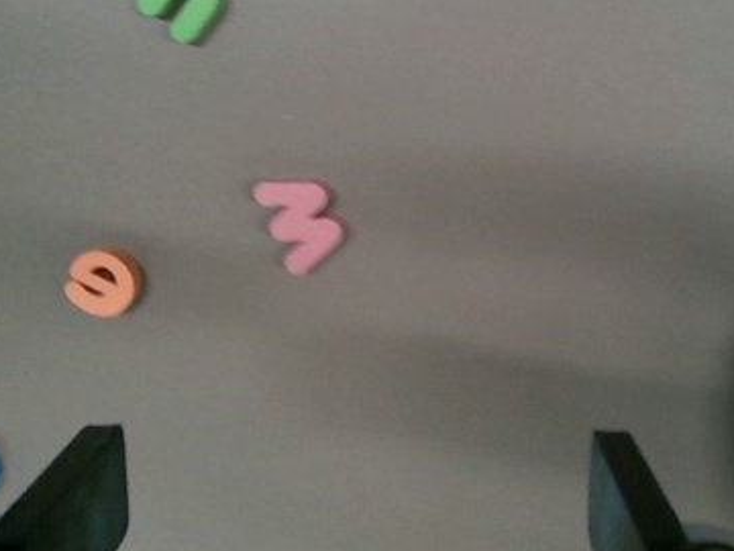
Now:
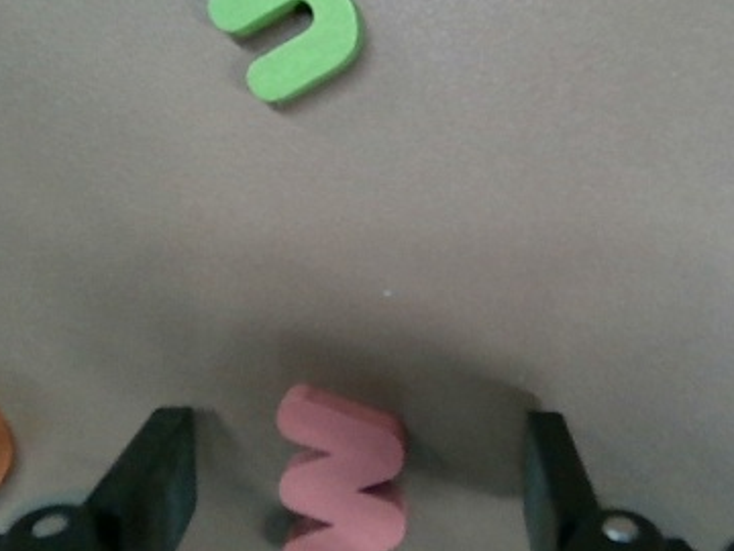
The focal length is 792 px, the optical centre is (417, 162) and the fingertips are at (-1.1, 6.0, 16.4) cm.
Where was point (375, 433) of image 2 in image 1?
[308, 189]
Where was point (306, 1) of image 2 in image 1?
out of view
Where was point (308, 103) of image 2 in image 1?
[207, 36]
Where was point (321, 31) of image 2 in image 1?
out of view
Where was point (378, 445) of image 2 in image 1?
[312, 194]
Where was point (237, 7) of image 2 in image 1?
[151, 1]
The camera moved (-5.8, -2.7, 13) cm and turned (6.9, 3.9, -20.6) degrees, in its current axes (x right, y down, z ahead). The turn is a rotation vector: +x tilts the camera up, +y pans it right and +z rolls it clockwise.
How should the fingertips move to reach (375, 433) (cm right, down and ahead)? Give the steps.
Same point in image 1: (308, 189)
Lens distortion: small
With the camera's turn undone = (308, 189) rotated by (-6.9, -3.9, 20.6) degrees = (233, 233)
Parallax in y = 233 - 433 = -200 px
Pixels from centre = 233 - 162 = 71 px
Depth = (focal length × move down - pixels from centre × move ahead) / parallax = (792 × (-2.7) - 71 × 13) / (-200) = (-2138.4 - 923) / (-200) = -3061.4 / (-200) = 15.3 cm
Right of the camera = (x - centre x) × depth / focal length = (375 - 417) × 15.3 / 792 = -0.8 cm
Down from the camera = (y - centre y) × depth / focal length = (433 - 162) × 15.3 / 792 = 5.2 cm
From the fingertips = (right, down, depth) - fingertips = (-0.8, 5.2, 15.3) - (-1.1, 6.0, 16.4) = (0.3, -0.8, -1.1) cm
Is that point where the fingertips would close? yes
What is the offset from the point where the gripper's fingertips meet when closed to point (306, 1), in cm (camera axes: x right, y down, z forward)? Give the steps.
Same point in image 1: out of view, so can't triangulate
Depth ≈ 14.4 cm
Right of the camera = (x - centre x) × depth / focal length = (306 - 417) × 14.4 / 792 = -2.0 cm
Down from the camera = (y - centre y) × depth / focal length = (1 - 162) × 14.4 / 792 = -2.9 cm
From the fingertips = (right, down, depth) - fingertips = (-2.0, -2.9, 14.4) - (-1.1, 6.0, 16.4) = (-0.9, -8.9, -2.0) cm
Is that point where the fingertips would close? no
